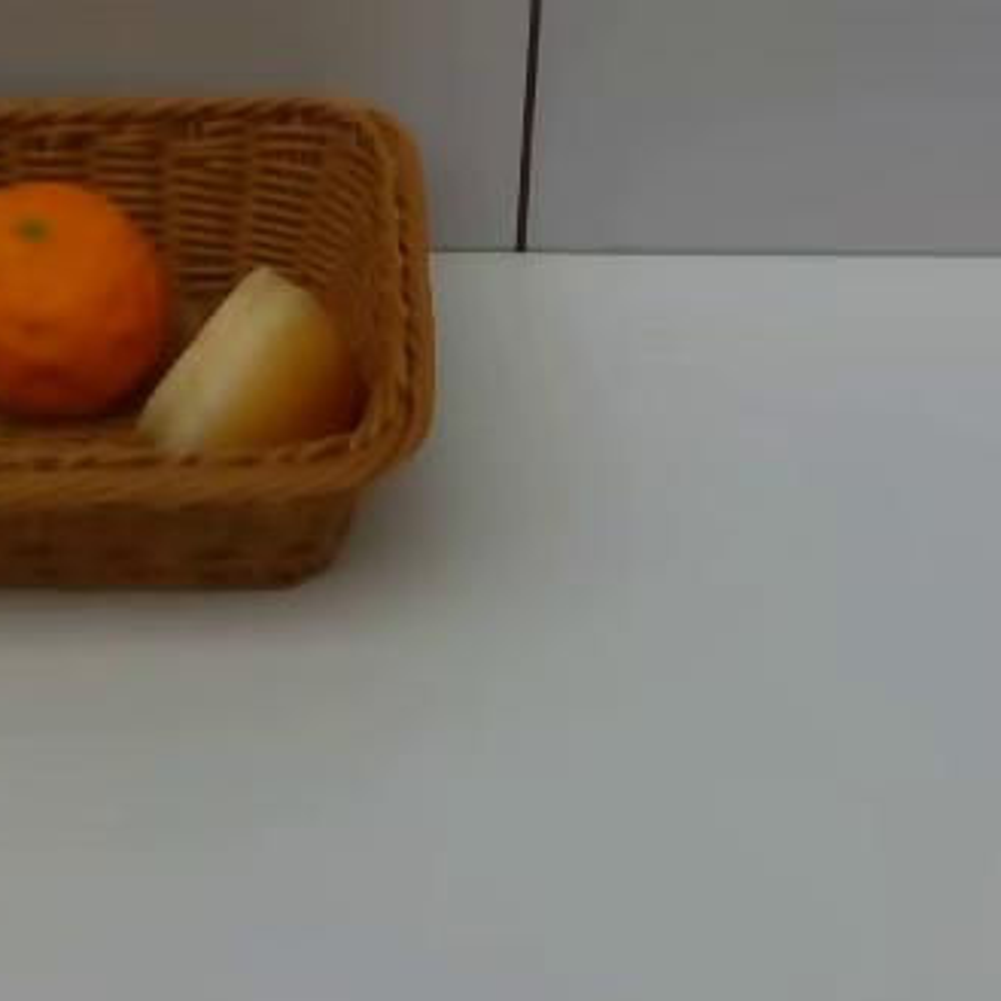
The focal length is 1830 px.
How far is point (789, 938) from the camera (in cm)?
46.4
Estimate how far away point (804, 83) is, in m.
0.624
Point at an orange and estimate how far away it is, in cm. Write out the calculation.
Location: (44, 281)
Edges: (48, 184), (48, 415)
Size in pixels = 415 − 184 = 231 px
Real size ≈ 7.0 cm
Distance from the camera = focal length × real size / size in pixels = 1830 × 7.0 / 231 = 55.5 cm
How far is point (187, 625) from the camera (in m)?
0.540
